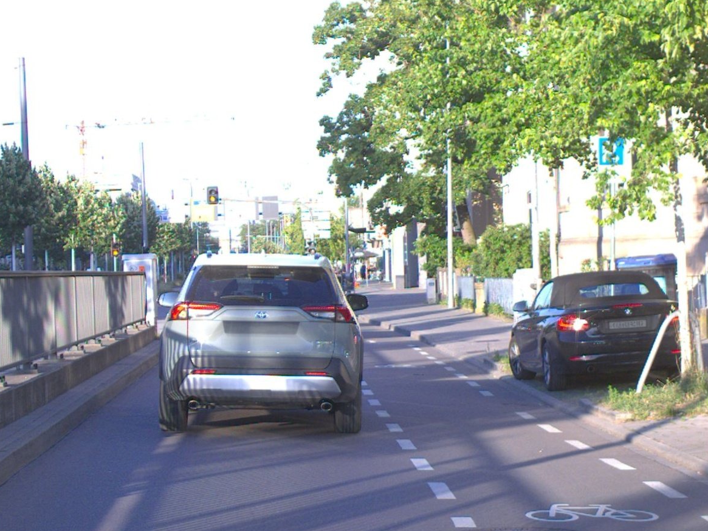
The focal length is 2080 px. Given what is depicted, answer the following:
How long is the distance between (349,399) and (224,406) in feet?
3.64

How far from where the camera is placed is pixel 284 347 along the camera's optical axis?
17885 mm

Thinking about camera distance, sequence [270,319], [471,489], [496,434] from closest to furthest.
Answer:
[471,489], [270,319], [496,434]

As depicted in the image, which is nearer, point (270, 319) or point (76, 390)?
point (270, 319)

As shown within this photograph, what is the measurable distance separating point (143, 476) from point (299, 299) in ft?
11.3

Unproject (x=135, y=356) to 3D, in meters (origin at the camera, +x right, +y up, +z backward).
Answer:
(-3.11, -1.28, -29.53)

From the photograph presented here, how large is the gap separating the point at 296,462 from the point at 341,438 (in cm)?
248

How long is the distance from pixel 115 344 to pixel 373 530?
16.1m

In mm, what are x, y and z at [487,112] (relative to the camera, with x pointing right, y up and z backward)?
(1968, 2258, -30967)

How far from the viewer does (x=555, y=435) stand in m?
19.1

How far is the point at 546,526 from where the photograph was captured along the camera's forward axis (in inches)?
477

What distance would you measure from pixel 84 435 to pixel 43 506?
17.6 ft

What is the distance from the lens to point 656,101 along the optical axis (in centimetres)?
2052

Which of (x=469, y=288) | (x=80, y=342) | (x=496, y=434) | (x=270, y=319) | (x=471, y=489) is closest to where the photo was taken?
(x=471, y=489)

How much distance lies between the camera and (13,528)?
470 inches

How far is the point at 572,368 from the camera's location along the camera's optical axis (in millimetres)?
25277

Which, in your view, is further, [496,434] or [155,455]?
[496,434]

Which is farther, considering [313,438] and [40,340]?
[40,340]

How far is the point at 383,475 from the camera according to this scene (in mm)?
15123

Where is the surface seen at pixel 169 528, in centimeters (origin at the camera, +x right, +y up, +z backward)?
(-107, -152, -1206)

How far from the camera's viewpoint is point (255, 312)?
17.9 metres

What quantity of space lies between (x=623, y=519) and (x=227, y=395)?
5965mm

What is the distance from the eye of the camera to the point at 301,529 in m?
12.2
